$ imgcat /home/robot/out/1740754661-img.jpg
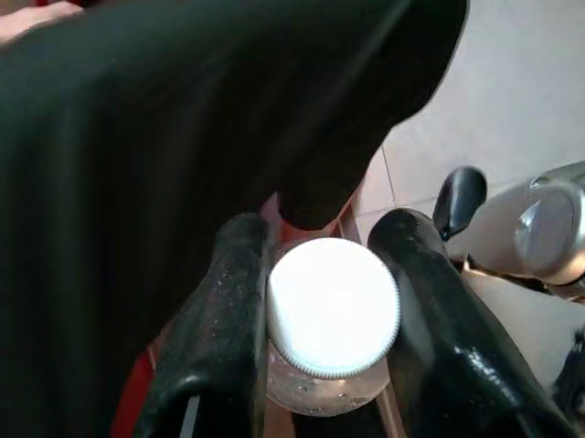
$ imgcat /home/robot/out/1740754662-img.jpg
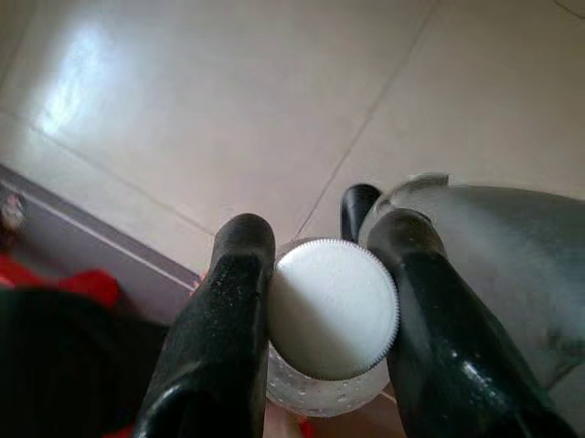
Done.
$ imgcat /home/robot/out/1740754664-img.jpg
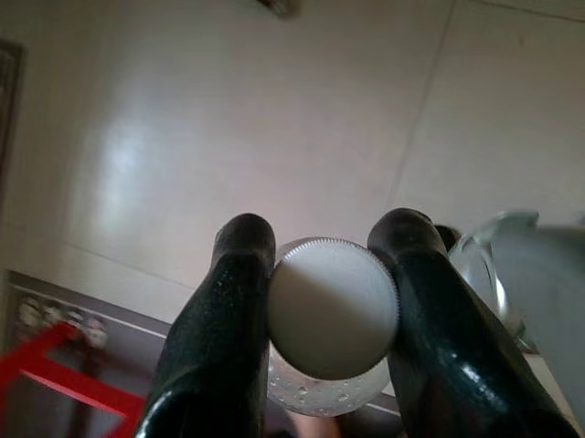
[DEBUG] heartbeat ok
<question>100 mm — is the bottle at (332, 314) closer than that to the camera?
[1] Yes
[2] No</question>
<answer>1</answer>
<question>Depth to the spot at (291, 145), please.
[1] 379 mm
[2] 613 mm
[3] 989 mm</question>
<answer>2</answer>
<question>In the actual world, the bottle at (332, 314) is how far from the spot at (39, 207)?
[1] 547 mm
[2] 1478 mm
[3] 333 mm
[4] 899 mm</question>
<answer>4</answer>
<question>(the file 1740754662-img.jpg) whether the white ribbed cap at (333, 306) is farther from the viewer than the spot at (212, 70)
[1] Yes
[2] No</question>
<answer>2</answer>
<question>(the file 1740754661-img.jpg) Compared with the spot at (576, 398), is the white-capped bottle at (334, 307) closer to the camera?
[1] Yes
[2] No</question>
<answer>1</answer>
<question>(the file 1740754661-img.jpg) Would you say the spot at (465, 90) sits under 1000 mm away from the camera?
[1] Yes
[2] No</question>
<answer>1</answer>
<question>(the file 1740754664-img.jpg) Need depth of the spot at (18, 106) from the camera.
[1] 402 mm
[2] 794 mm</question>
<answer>2</answer>
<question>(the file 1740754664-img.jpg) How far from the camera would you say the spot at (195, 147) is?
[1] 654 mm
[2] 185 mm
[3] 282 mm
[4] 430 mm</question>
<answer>1</answer>
